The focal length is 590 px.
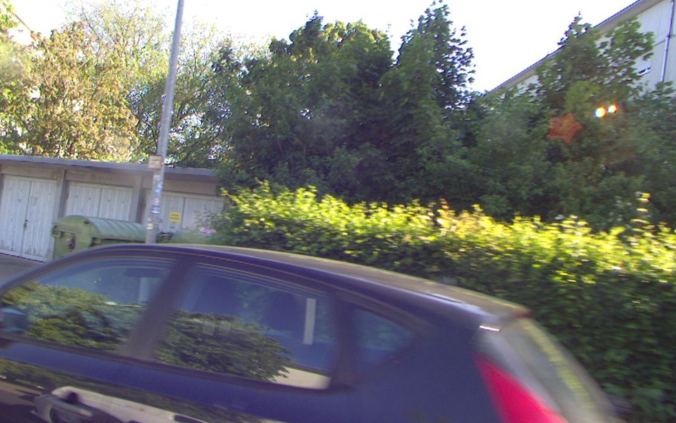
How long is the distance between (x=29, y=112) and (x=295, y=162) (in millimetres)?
18148

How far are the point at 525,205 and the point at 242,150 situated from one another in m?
5.85

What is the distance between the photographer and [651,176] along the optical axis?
11153 mm

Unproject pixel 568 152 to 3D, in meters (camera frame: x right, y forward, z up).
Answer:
(4.26, 11.84, 1.05)

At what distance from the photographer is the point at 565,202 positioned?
11.0 metres

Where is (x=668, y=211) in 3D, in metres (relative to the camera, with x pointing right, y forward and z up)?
(5.65, 11.08, -0.02)

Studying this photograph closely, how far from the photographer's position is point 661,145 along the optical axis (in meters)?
11.6

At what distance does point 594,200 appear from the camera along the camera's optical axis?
429 inches

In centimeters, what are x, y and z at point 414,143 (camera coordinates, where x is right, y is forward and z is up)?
(156, 1292, 136)

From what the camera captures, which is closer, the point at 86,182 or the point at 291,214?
the point at 291,214

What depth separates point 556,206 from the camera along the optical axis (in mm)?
11480

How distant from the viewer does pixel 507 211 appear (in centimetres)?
1136

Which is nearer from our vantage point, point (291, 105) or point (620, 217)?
point (620, 217)

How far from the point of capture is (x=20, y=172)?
649 inches

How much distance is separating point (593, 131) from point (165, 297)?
1072 cm

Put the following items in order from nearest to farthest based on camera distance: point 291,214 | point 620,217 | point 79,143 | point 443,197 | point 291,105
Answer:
point 291,214 < point 620,217 < point 291,105 < point 443,197 < point 79,143

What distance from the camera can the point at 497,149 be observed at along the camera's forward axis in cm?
1144

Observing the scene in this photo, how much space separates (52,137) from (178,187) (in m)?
14.7

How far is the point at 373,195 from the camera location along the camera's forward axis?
12692 mm

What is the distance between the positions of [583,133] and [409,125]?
11.2 feet

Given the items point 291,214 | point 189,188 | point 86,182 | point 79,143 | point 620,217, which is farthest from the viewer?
point 79,143

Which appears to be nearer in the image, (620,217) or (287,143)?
(620,217)

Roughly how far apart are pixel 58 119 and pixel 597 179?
20.6 meters
